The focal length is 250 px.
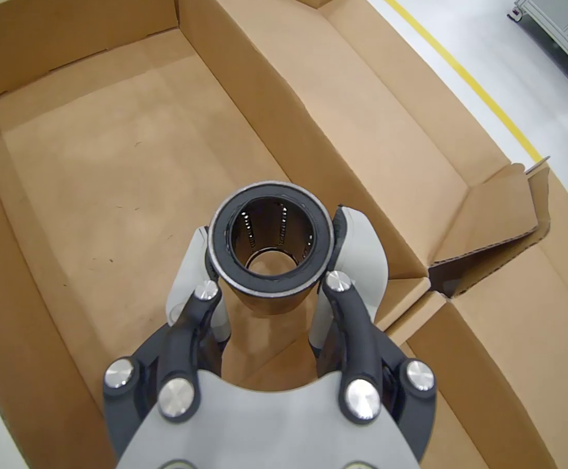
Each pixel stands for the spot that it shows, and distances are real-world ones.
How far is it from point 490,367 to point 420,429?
0.435 feet

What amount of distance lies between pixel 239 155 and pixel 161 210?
0.079 meters

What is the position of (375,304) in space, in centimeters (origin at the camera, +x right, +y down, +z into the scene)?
(3.4, 2.7, 9.5)

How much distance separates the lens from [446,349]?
0.171 metres

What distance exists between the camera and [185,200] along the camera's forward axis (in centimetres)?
19.6

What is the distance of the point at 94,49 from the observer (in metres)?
0.206

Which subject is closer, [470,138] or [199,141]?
[199,141]

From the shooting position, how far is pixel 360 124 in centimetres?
18.5

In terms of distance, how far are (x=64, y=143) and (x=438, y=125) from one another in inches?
15.02

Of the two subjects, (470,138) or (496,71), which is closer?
(470,138)

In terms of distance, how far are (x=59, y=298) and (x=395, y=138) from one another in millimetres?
288

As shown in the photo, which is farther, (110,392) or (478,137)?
(478,137)

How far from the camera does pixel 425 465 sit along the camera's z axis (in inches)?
7.20

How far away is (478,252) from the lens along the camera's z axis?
137mm

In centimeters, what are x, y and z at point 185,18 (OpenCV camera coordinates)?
(-9.4, -20.4, 21.7)

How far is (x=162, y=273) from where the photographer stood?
0.180m

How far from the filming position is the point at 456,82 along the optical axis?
131.6cm
